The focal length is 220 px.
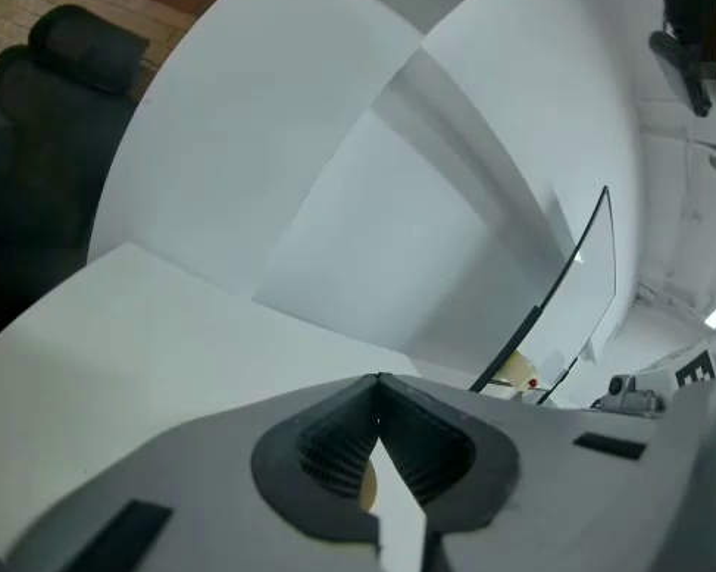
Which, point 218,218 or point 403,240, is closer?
point 218,218

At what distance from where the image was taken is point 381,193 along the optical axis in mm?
623

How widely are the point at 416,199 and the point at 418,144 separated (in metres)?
0.17

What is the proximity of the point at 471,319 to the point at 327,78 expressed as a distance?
1.08 meters

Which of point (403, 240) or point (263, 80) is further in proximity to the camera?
point (403, 240)

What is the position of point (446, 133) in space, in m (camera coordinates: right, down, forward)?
(0.277, -0.486, 0.578)

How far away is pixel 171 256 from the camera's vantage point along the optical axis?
38.0 cm

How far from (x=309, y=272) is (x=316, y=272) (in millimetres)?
23

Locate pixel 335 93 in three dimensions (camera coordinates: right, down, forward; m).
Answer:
(-0.048, -0.366, 0.335)

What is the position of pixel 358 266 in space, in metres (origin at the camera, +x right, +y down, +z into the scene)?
(0.000, -0.062, 0.711)

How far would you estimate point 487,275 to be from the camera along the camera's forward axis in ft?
2.96

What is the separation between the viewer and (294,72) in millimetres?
299

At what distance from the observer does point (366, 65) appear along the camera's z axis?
0.32 meters

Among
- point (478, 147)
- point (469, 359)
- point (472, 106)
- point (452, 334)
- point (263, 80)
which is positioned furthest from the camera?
point (469, 359)

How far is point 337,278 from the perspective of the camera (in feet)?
2.33

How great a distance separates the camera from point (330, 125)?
0.36 metres

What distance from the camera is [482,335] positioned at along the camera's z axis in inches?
43.05

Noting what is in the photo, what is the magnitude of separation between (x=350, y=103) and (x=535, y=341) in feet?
3.27

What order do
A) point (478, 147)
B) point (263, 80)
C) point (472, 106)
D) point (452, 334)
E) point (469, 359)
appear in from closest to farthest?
point (263, 80) → point (472, 106) → point (478, 147) → point (452, 334) → point (469, 359)

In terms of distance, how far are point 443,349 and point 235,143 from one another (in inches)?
43.75

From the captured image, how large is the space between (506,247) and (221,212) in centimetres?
105.1

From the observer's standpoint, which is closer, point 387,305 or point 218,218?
point 218,218

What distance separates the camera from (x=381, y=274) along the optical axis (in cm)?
74.7
